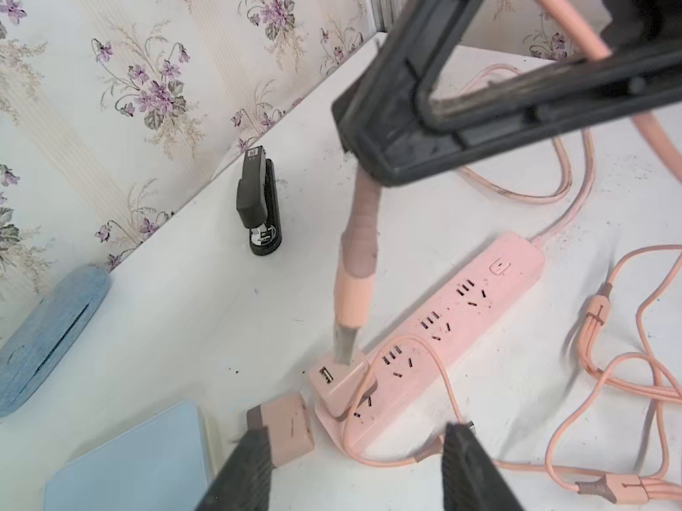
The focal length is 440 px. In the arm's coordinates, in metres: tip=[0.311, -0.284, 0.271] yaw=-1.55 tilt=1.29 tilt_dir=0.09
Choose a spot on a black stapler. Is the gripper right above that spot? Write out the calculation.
Black stapler: pixel (256, 209)
Where the gripper would land: below the image
Error right in the image ≈ -0.158 m
Error up in the image ≈ 0.295 m
Image right, in the arm's axes = (cos(yaw), sin(yaw)) = (cos(-1.55), sin(-1.55)) = (0.021, -1.000)
Image up, in the arm's axes = (-sin(yaw), cos(yaw)) = (1.000, 0.021)
Move = error right × image right + error up × image up = -0.158 × (0.021, -1.000) + 0.295 × (1.000, 0.021) = (0.292, 0.164) m
New position = tip + move = (0.311, -0.284) + (0.292, 0.164) = (0.603, -0.120) m
Distance to move = √(0.292² + 0.164²) = 0.335 m
Lined up (within 0.02 m)? 0.335 ≥ 0.02, so no
